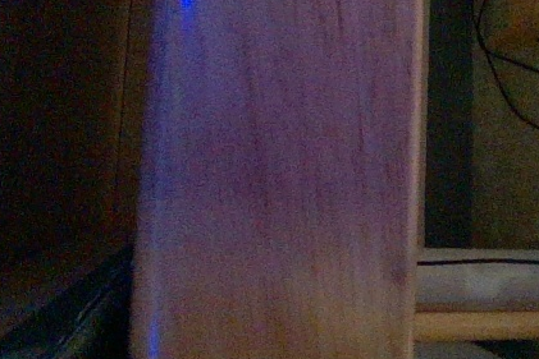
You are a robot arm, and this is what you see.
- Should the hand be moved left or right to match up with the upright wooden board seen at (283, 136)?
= left
